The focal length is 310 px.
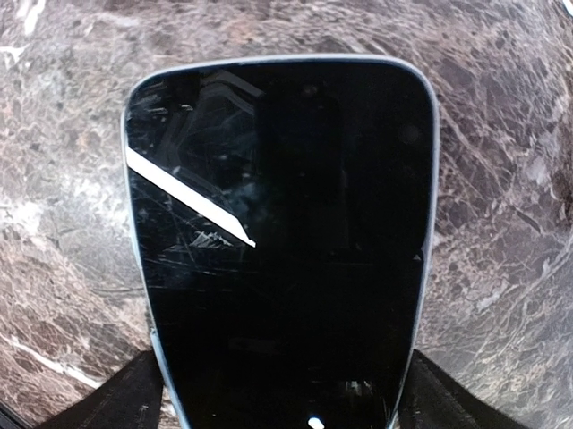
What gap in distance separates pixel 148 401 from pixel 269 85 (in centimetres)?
10.6

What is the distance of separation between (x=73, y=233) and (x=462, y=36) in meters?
0.14

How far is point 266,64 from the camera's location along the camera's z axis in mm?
70

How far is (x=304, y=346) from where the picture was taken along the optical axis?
0.09 m

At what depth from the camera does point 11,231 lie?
0.09 m

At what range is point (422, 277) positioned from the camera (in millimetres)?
83

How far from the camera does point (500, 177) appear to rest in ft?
0.27

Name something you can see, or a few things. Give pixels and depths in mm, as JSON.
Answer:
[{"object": "phone", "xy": [282, 241], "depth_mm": 79}, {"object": "brown marble counter", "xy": [506, 179], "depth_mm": 84}]

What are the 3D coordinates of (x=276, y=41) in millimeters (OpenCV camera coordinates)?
(-1, -48, 76)

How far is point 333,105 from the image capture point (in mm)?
72

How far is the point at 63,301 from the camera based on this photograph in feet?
0.30

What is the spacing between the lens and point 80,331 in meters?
0.09

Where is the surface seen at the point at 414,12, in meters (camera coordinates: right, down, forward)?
(0.042, -0.062, 0.074)

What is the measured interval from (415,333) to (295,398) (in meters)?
0.05
